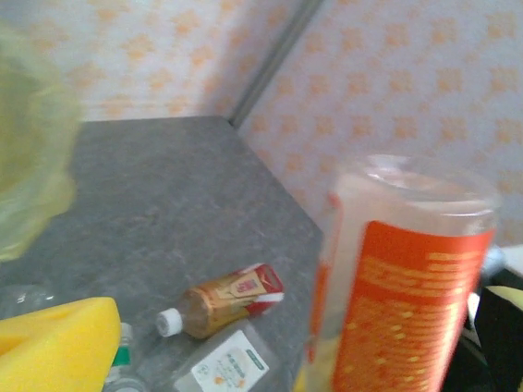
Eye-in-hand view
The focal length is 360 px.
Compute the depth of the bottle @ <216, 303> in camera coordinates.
46.3 centimeters

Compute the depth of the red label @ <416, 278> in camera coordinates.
11.4 centimeters

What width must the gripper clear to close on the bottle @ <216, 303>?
6.0 centimeters

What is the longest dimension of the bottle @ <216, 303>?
18.2 centimeters

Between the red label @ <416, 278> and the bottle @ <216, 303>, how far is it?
39.8 centimeters

